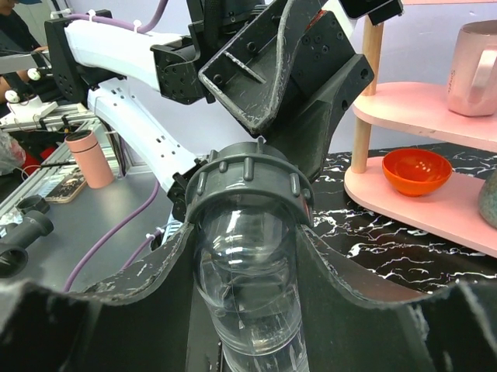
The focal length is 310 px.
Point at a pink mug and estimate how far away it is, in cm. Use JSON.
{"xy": [474, 70], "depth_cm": 37.9}
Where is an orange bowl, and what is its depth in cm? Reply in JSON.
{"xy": [417, 170], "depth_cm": 56.0}
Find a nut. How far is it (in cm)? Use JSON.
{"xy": [248, 182], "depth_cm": 13.6}
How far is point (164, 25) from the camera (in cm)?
63.4
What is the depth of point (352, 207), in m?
0.59
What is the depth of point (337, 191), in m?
0.64
